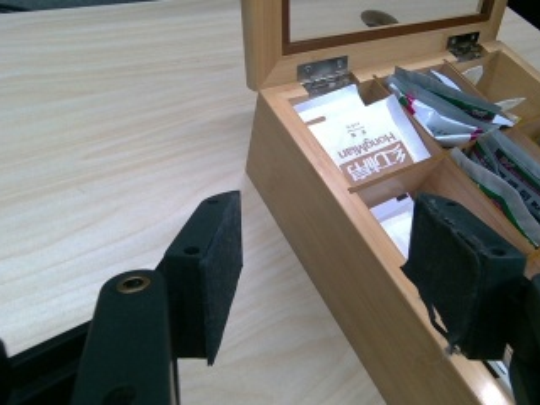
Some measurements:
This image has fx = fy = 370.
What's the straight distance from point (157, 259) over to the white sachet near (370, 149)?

140 millimetres

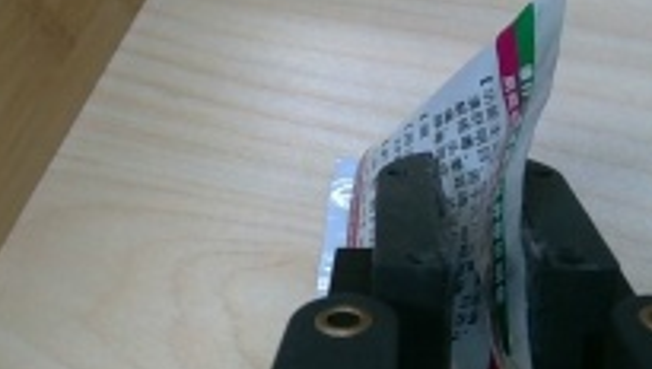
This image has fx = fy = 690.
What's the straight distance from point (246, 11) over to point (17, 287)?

89 millimetres

